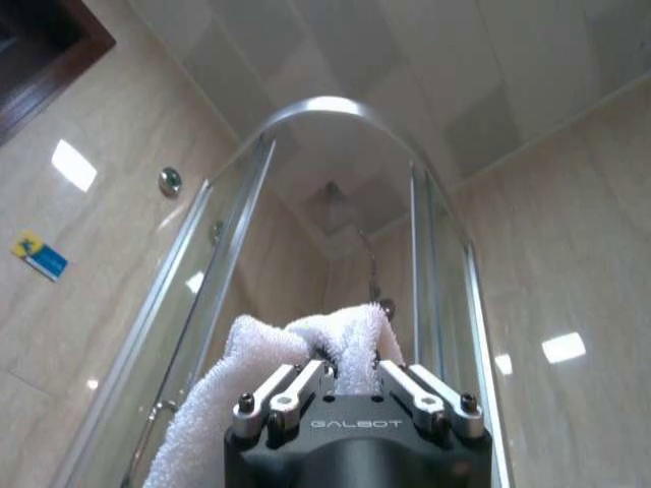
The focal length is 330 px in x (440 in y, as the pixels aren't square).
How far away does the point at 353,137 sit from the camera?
5.222 feet

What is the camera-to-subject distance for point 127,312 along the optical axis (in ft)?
3.484

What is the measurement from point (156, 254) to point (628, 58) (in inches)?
72.87

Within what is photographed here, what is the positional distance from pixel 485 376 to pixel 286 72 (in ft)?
4.103

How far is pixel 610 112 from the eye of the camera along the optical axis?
1290 mm

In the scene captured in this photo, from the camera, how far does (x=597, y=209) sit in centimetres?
113.4

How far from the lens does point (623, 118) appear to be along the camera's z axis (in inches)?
48.96

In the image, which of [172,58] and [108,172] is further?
[172,58]

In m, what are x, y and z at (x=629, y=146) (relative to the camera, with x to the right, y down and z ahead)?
(1.078, -0.269, 1.168)

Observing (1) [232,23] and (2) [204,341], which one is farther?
(1) [232,23]

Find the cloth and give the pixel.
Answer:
(306, 351)

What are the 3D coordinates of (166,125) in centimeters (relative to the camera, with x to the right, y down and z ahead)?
(-69.2, -39.2, 140.3)

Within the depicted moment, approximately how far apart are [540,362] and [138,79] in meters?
1.694

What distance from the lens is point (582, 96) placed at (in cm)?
133.4

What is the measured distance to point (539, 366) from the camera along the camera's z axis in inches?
39.84

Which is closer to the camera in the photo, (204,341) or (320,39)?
(204,341)

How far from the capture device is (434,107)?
4.833 feet

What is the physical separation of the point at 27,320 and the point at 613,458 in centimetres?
152.7
